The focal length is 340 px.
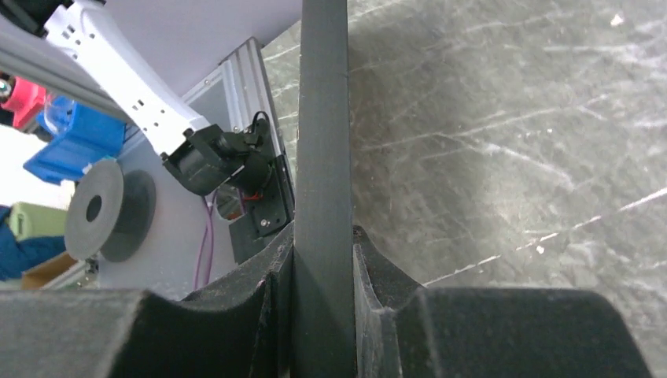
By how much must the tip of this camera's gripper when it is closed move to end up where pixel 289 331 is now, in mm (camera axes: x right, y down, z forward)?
(-10, 27, -42)

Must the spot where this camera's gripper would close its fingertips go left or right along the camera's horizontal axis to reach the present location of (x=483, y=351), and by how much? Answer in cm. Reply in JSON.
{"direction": "right", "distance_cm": 1.8}

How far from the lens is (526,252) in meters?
0.344

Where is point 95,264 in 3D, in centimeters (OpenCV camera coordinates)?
(-52.1, 16.5, 72.0)

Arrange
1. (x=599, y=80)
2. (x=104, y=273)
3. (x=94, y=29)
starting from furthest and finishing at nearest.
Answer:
1. (x=104, y=273)
2. (x=94, y=29)
3. (x=599, y=80)

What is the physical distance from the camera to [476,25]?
0.440m

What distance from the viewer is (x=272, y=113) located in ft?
1.913

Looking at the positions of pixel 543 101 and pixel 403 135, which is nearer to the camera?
pixel 543 101

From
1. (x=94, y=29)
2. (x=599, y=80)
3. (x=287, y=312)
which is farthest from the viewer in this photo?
(x=94, y=29)

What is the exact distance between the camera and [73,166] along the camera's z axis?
2.681ft

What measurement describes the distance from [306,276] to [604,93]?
0.392 meters

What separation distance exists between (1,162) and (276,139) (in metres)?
1.783

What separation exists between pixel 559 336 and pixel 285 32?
67.7cm

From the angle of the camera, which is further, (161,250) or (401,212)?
(161,250)

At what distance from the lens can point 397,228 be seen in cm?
41.8

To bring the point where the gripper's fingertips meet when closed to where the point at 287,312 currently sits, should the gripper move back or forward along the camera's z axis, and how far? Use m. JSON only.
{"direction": "back", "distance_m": 0.044}

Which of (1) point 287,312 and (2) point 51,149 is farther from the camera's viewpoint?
(2) point 51,149

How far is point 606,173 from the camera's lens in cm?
32.9

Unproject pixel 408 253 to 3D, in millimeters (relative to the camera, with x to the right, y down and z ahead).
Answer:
(81, 78, 403)

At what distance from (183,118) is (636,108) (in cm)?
48.8

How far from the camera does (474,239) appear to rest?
1.219ft

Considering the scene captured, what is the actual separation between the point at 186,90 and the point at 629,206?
76.7cm

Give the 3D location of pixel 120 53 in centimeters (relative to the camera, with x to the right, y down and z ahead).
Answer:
(-25.8, -15.7, 39.7)

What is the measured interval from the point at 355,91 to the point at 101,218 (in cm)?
53.0

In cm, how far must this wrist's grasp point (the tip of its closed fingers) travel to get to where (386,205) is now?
29.2

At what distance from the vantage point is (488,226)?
0.369 meters

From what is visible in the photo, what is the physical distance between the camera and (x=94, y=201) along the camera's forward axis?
676mm
